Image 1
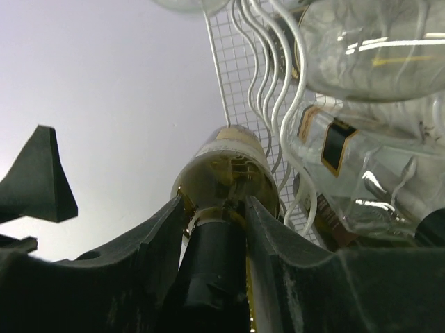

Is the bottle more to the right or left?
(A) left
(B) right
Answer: (B) right
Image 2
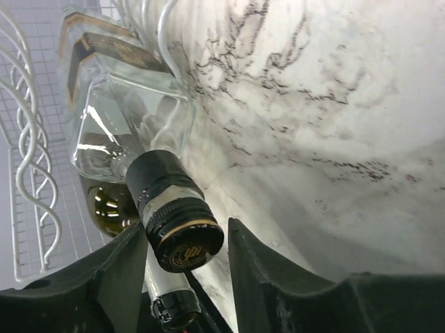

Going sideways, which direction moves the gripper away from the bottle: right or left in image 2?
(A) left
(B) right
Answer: (B) right
